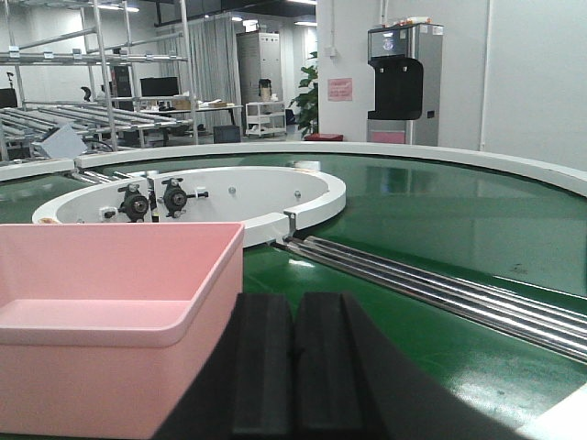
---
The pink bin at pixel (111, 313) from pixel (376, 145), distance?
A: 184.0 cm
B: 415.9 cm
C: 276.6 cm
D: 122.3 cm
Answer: D
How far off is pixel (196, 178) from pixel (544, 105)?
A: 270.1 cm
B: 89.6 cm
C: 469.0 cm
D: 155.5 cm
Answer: A
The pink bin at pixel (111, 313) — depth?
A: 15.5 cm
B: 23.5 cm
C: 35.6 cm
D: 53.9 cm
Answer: D
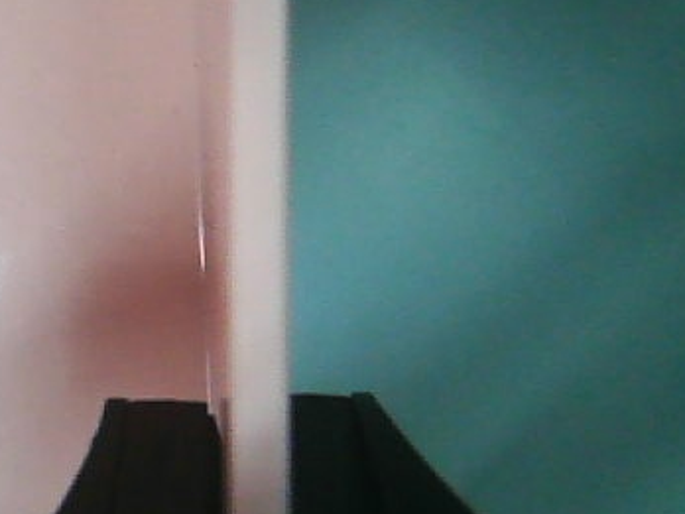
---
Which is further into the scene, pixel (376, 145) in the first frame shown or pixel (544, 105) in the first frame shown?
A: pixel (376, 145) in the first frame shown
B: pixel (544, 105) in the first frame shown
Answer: B
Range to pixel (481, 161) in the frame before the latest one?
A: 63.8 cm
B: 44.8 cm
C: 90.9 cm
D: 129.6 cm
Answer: D
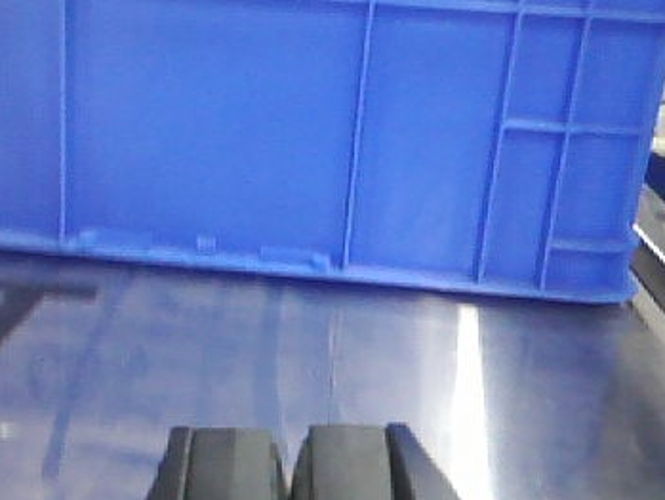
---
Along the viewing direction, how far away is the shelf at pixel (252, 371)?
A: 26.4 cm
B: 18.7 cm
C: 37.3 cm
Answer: C
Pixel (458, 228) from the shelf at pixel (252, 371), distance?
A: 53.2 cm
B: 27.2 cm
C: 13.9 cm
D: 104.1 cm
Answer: C
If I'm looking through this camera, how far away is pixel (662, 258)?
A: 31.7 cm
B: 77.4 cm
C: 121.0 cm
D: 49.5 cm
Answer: D
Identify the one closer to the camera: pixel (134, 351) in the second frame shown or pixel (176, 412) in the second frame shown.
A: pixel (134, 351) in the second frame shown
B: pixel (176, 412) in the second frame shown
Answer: B
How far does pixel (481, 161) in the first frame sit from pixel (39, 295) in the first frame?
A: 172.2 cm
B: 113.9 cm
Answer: B
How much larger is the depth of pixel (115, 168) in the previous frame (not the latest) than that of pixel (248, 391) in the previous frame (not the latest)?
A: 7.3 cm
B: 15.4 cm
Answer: A
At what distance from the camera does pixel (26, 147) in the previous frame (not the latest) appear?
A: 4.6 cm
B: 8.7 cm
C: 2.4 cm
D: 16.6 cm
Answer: D
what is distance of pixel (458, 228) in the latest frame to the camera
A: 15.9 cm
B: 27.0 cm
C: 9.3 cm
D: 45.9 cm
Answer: D
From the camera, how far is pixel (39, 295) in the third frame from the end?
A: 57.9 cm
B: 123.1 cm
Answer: A
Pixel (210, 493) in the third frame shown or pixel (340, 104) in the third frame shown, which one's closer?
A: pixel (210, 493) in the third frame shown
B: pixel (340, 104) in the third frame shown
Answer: A
